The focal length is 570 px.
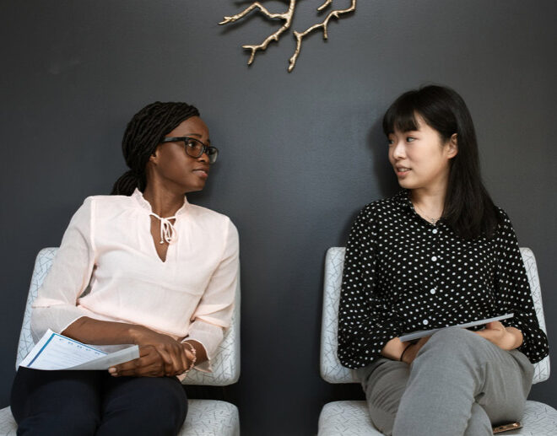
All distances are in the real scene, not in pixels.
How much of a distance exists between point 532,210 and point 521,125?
314 millimetres

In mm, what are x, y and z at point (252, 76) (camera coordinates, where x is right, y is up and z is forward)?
(-94, 518, 2070)

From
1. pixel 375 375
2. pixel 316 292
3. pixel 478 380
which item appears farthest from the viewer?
pixel 316 292

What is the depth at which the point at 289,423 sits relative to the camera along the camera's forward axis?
205 centimetres

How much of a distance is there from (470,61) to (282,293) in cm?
110

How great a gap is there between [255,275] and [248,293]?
0.07 meters

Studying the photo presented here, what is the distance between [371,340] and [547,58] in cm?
126

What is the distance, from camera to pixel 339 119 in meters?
2.06

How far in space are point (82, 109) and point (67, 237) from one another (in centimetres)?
63

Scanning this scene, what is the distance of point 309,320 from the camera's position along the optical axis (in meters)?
2.05

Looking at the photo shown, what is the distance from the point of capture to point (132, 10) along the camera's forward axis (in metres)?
2.10

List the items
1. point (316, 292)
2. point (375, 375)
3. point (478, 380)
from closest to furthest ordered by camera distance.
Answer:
point (478, 380), point (375, 375), point (316, 292)

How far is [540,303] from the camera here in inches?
72.9

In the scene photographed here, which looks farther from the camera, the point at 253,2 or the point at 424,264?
the point at 253,2

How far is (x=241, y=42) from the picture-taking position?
207 centimetres

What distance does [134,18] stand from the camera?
210cm

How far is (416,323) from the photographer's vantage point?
1.72 meters

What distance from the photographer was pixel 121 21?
211cm

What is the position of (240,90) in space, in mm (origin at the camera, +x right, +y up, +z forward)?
(-141, 467, 2074)

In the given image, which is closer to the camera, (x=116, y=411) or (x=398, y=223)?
(x=116, y=411)

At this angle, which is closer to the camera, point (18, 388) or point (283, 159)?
point (18, 388)

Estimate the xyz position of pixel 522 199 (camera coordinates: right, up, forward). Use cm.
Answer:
(89, 7, 206)

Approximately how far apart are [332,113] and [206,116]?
1.52 ft
